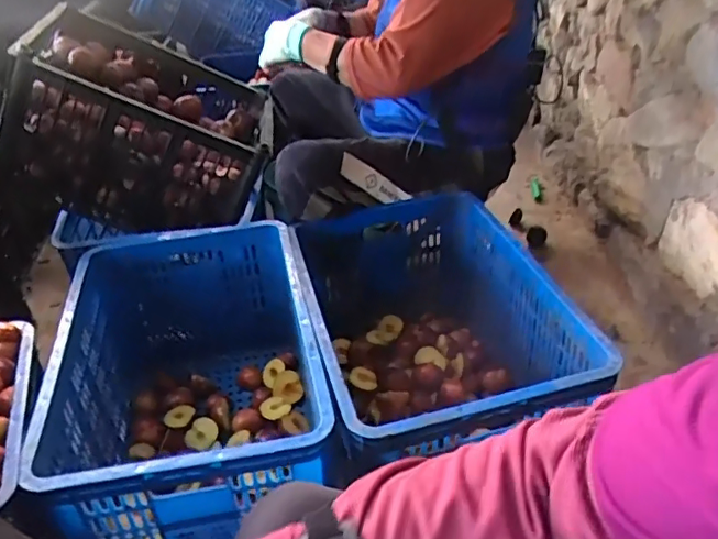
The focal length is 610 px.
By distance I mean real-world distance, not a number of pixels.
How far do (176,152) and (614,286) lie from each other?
1.040 m

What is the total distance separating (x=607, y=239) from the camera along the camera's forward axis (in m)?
1.493

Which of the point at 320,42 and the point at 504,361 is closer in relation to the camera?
the point at 320,42

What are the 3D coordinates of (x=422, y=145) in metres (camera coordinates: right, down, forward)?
(0.128, -0.248, 1.230)

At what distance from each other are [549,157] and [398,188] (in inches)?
34.32

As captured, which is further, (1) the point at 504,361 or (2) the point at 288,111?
(2) the point at 288,111

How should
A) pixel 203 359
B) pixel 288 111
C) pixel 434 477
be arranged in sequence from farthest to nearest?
pixel 288 111, pixel 203 359, pixel 434 477

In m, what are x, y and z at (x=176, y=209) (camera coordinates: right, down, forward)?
(-0.385, -0.126, 1.293)

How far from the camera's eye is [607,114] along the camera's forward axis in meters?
1.408

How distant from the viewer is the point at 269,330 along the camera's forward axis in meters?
1.293

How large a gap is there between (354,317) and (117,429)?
0.517m

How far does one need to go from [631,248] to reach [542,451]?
119.8cm

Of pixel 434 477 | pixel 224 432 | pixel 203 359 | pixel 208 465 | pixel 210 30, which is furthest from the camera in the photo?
pixel 210 30

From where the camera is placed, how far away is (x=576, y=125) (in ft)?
5.605

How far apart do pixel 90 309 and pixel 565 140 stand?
1.358m

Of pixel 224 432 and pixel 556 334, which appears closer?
pixel 556 334

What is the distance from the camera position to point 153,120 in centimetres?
117.0

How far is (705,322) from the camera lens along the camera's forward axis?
1.095 m

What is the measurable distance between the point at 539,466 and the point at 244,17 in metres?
2.017

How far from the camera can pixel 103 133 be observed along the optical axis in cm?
115.1

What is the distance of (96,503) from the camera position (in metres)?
0.726

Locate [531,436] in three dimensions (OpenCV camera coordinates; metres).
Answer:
(0.099, 0.096, 0.352)

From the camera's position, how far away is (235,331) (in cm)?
129.5
